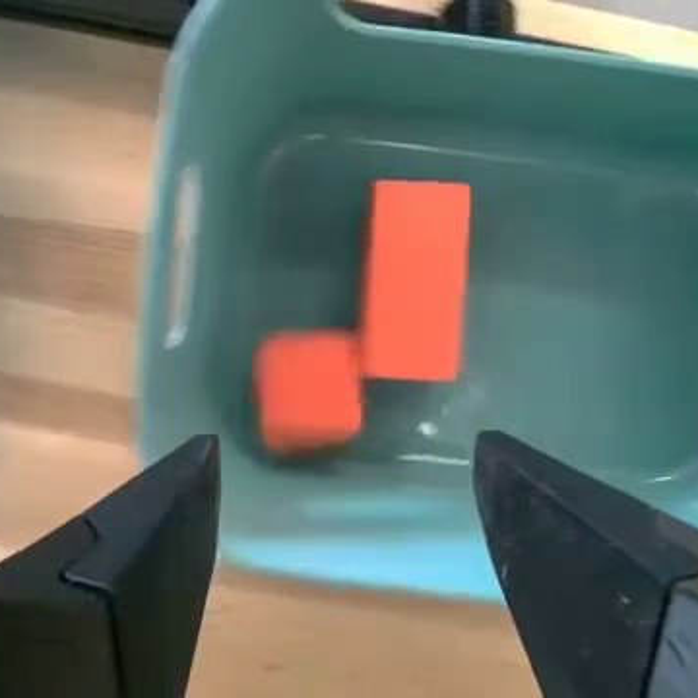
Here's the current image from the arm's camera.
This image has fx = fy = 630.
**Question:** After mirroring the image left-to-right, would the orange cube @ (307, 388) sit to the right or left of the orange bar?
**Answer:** right

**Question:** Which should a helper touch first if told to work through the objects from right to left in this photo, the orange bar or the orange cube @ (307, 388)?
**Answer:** the orange bar

